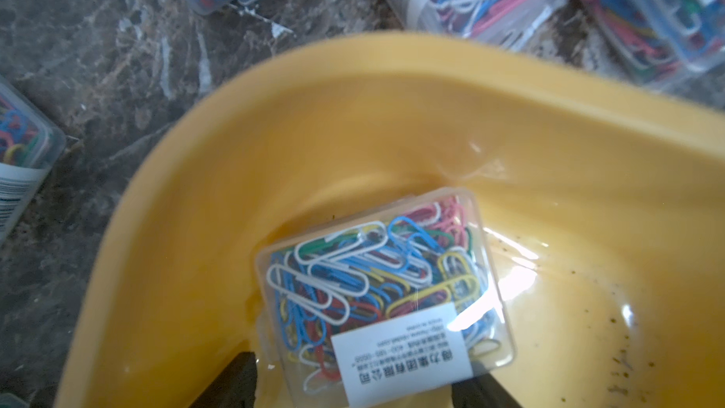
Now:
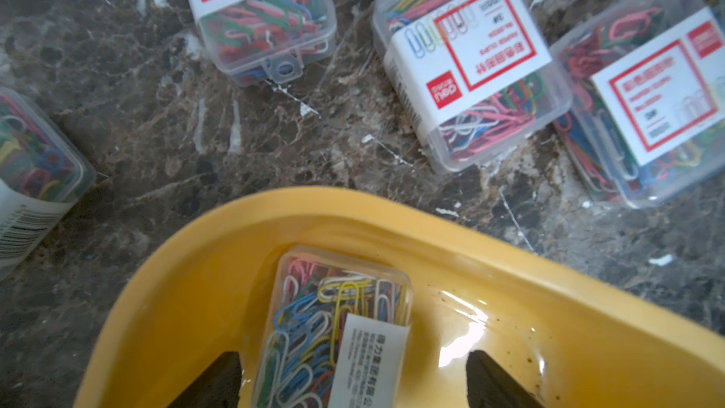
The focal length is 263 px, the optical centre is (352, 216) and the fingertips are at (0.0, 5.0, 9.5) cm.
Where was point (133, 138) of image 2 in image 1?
[98, 93]
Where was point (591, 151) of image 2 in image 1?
[634, 13]
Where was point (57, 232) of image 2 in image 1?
[36, 205]
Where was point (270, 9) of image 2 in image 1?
out of view
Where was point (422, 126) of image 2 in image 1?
[411, 9]
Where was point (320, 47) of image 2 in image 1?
out of view
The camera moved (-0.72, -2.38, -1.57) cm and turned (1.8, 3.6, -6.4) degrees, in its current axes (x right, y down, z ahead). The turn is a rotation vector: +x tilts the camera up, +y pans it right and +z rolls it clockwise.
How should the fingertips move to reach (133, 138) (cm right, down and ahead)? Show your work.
In image 1: (98, 93)
Lens distortion: small
Corrected for the turn = (98, 93) rotated by (-1.8, -3.6, 6.4) degrees = (85, 66)
Parallax in y = 66 − 138 = -72 px
Pixels from centre = 66 − 216 = -150 px
Depth = (focal length × move down − pixels from centre × move ahead) ÷ parallax = (263 × (-2.38) − (-150) × (-1.57)) ÷ (-72) = (-625.94 − 235.5) ÷ (-72) = -861.44 ÷ (-72) = 12.0 cm
Right of the camera ≈ -10.0 cm
Down from the camera ≈ -3.4 cm
Offset = (right, down, depth) − fingertips = (-10.0, -3.4, 12.0) − (0.0, 5.0, 9.5) = (-10.0, -8.4, 2.5) cm
Between the fingers? no
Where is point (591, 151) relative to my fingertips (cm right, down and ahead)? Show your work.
In image 1: (634, 13)
Lens distortion: small
Corrected for the turn = (634, 13) rotated by (-1.8, -3.6, 6.4) degrees = (614, 67)
Parallax in y = 67 − 151 = -84 px
Pixels from centre = 67 − 216 = -149 px
Depth = (focal length × move down − pixels from centre × move ahead) ÷ parallax = (263 × (-2.38) − (-149) × (-1.57)) ÷ (-84) = (-625.94 − 233.93) ÷ (-84) = -859.87 ÷ (-84) = 10.2 cm
Right of the camera = (x − centre x) × depth ÷ focal length = (591 − 352) × 10.2 ÷ 263 = 9.3 cm
Down from the camera = (y − centre y) × depth ÷ focal length = (151 − 216) × 10.2 ÷ 263 = -2.5 cm
Offset = (right, down, depth) − fingertips = (9.3, -2.5, 10.2) − (0.0, 5.0, 9.5) = (9.3, -7.5, 0.7) cm
Between the fingers? no
